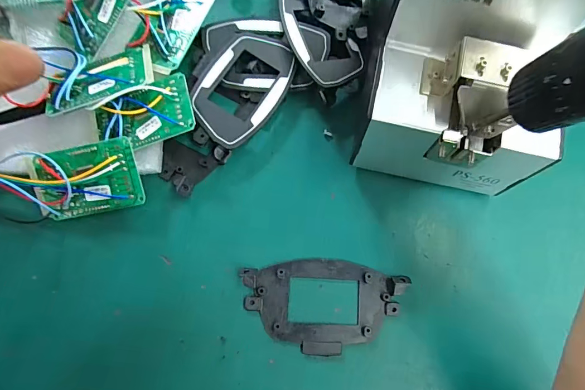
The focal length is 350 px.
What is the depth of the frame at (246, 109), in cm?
28.6
